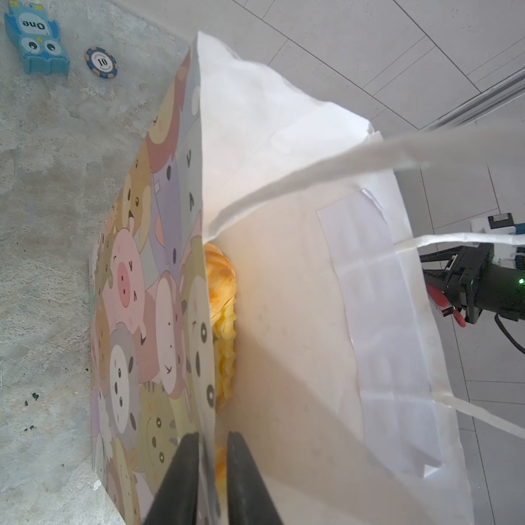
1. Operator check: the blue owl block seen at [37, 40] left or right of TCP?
left
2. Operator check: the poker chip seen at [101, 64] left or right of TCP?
left
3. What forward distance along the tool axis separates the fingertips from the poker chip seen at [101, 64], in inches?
15.3 inches
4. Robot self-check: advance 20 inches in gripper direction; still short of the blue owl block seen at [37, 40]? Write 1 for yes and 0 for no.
0
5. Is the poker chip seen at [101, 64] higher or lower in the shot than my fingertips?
higher
